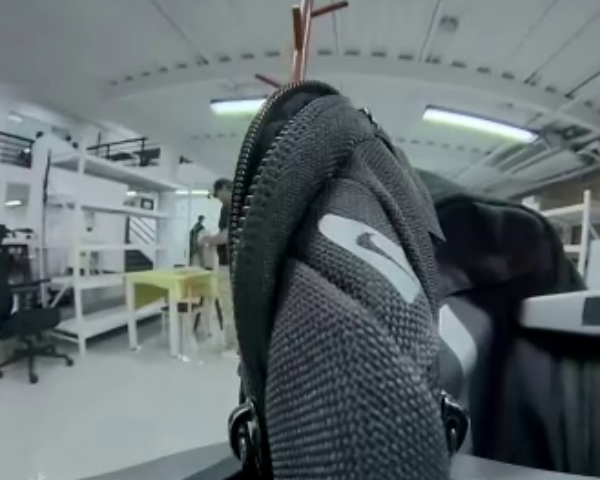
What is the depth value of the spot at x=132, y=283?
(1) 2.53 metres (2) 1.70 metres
1
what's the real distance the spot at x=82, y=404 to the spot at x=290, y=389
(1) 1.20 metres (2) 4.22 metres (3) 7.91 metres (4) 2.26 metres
4
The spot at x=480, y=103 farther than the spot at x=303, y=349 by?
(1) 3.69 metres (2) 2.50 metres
2
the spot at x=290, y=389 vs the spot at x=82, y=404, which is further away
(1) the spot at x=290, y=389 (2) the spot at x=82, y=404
2
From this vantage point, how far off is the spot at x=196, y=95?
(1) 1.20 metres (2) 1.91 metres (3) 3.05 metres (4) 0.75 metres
3
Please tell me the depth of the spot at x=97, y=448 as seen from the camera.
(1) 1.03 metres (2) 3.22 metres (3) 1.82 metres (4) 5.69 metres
1
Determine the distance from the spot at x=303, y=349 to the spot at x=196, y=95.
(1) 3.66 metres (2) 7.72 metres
1
